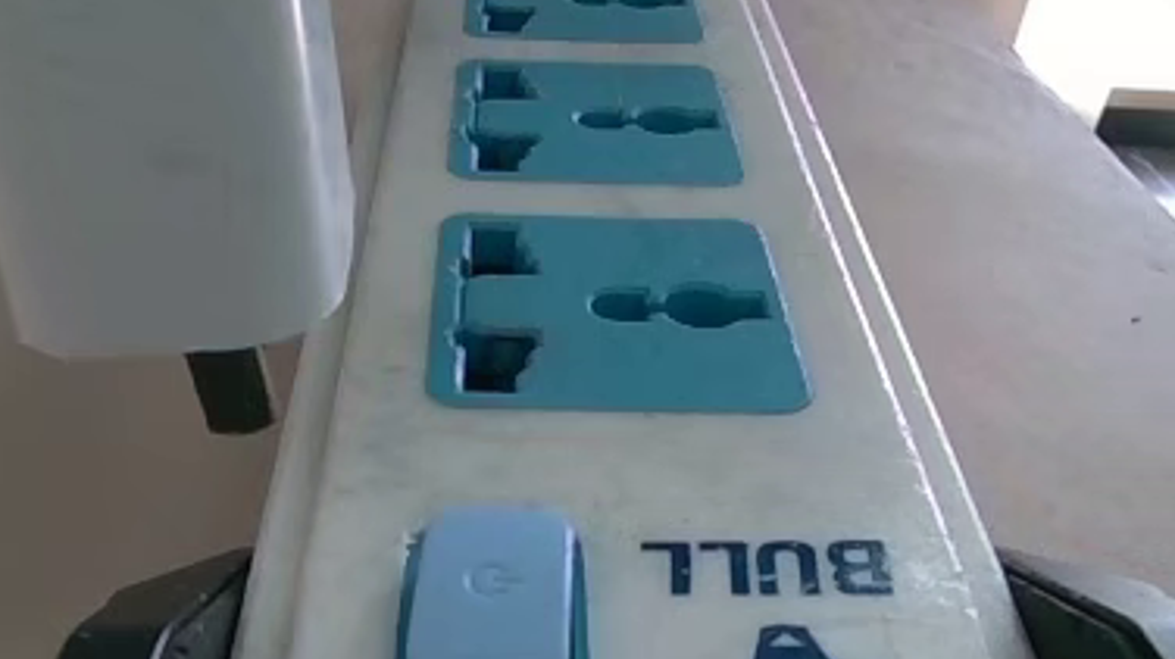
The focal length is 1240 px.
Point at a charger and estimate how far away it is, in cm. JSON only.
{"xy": [154, 39], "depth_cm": 7.5}
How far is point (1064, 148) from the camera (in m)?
0.223
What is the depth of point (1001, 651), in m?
0.084
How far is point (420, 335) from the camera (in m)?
0.113
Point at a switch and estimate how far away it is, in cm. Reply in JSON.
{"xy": [495, 626], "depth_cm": 8.1}
